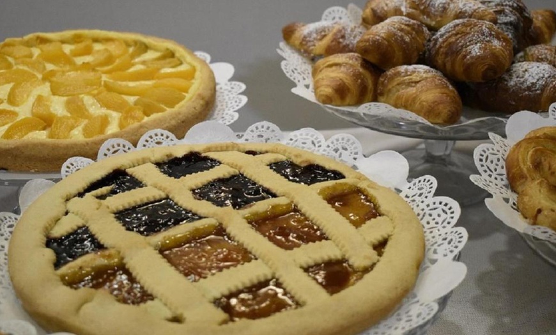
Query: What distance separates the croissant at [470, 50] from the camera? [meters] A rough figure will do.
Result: I'd say 1.02 meters.
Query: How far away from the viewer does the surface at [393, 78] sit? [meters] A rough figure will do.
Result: The depth is 1.04 meters.
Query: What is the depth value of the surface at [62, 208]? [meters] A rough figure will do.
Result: It's 0.86 meters away.
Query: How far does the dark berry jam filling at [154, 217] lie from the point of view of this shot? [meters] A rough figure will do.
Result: I'd say 0.85 meters.
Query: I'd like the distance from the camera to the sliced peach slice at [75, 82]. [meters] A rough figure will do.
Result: The sliced peach slice at [75, 82] sits about 1.08 meters away.
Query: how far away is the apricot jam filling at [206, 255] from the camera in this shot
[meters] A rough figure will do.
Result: About 0.81 meters.
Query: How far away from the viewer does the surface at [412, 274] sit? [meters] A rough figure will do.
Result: I'd estimate 0.81 meters.
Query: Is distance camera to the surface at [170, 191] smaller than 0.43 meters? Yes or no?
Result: no
